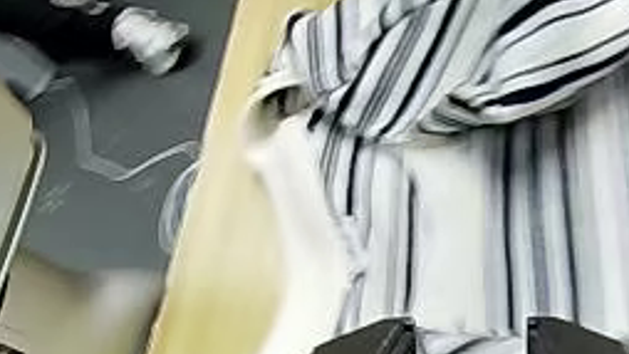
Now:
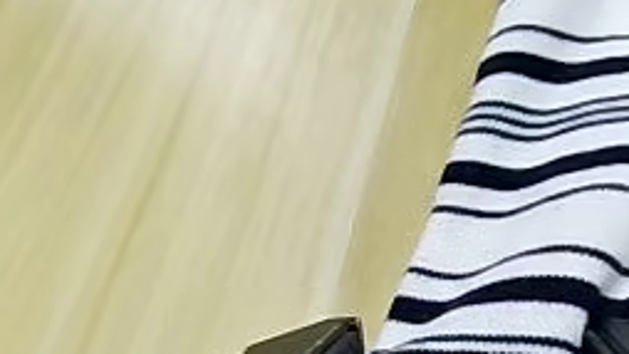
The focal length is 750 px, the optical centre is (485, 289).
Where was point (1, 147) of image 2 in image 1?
out of view
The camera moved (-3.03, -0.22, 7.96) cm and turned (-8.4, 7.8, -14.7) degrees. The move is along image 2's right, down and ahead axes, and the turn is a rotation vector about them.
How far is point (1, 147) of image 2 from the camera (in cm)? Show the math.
Match in image 1: out of view, so can't triangulate
Depth by eye ≈ 13.7 cm
